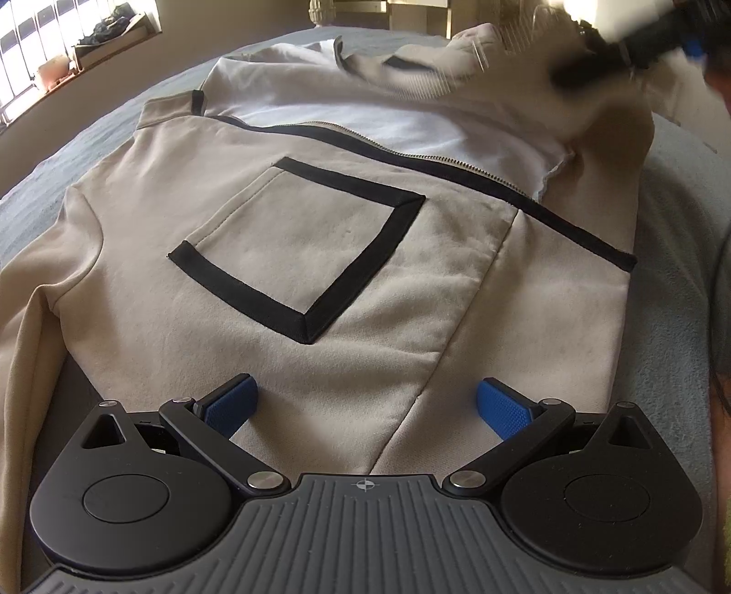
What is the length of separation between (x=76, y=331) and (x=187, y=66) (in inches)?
58.30

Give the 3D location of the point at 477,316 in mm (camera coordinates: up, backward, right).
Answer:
(-7, -152, 51)

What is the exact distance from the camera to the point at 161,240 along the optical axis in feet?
0.659

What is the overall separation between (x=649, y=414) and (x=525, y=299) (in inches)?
3.70

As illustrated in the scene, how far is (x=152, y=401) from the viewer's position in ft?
0.432

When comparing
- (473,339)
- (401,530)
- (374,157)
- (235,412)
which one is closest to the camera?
(401,530)

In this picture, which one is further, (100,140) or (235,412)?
(100,140)

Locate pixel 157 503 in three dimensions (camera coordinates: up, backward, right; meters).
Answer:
(-0.039, -0.048, -0.040)

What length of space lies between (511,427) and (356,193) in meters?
0.166

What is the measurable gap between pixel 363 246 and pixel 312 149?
12.1 centimetres

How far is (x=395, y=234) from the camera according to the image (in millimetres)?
187

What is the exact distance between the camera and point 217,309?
0.165 meters

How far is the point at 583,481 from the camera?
0.183ft

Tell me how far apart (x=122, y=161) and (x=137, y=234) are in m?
0.159

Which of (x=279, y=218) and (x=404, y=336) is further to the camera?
(x=279, y=218)

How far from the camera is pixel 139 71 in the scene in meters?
0.911

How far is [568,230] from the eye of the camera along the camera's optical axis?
0.604 ft

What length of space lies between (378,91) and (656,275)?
301 mm

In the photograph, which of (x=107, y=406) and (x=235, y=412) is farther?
(x=235, y=412)

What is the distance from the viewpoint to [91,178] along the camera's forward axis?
0.256 meters

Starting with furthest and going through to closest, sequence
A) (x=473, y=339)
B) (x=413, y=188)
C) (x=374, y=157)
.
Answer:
(x=374, y=157)
(x=413, y=188)
(x=473, y=339)

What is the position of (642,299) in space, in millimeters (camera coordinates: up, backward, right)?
(1, -161, 170)

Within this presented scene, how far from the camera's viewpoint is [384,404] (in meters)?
0.133
